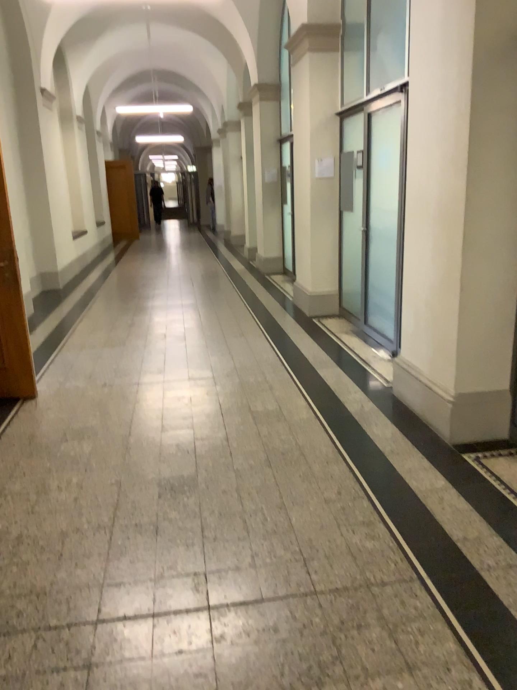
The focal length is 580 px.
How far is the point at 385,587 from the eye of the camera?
85.6 inches

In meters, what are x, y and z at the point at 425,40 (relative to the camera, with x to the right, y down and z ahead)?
(0.90, -1.63, 3.12)

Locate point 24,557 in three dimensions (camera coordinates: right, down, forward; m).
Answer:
(-1.00, 0.91, 2.45)

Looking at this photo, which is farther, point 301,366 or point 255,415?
point 301,366

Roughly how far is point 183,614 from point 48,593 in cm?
56

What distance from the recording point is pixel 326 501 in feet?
9.11

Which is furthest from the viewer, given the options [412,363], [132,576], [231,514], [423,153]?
[412,363]

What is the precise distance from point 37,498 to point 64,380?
72.8 inches

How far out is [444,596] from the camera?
2.12 metres

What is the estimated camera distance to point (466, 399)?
3.28 m

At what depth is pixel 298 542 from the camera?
247cm

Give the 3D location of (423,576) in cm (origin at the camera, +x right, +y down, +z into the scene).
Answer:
(63, 90, 222)

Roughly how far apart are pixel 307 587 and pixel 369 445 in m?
1.32

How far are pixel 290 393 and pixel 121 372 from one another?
1.46 m

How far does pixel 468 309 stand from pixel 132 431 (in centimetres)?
215

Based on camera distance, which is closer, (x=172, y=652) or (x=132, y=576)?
(x=172, y=652)

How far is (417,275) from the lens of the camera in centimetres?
358

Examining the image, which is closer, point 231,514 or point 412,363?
point 231,514

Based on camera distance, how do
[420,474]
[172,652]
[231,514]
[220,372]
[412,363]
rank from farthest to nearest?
[220,372], [412,363], [420,474], [231,514], [172,652]

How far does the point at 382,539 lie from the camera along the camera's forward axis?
2467 mm

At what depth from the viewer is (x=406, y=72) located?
3459mm

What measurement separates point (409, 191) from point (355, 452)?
5.12 feet

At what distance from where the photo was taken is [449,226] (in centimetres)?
322
